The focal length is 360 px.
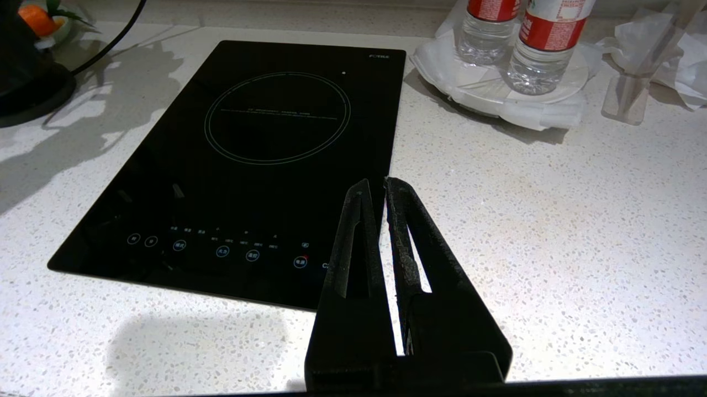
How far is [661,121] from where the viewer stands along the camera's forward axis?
0.439 meters

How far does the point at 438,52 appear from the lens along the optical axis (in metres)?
0.469

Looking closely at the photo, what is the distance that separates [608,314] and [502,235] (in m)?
0.105

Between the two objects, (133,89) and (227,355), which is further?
(133,89)

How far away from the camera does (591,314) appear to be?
0.969 feet

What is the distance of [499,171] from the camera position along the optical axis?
395 millimetres

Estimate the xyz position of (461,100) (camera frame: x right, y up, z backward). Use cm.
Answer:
(13.1, 12.3, -43.2)

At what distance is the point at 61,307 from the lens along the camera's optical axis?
0.313 meters

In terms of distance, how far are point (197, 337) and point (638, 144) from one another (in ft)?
1.694

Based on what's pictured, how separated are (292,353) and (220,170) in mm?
223

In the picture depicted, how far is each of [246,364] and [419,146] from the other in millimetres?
290

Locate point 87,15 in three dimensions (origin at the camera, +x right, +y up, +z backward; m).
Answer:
(-0.497, 0.348, -0.659)

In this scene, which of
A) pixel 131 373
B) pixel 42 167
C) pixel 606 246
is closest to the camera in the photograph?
pixel 131 373

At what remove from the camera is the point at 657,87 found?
48.0 centimetres

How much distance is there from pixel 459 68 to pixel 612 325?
324 millimetres

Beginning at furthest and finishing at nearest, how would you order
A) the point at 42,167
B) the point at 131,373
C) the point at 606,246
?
the point at 42,167 > the point at 606,246 > the point at 131,373

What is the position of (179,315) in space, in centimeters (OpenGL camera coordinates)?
(-15.1, -9.8, -30.5)

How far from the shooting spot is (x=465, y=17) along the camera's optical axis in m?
0.448

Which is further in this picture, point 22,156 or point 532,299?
point 22,156

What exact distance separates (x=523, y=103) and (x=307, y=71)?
0.296 m

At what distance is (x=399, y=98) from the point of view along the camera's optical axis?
18.58 inches

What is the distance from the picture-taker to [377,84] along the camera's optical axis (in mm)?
493
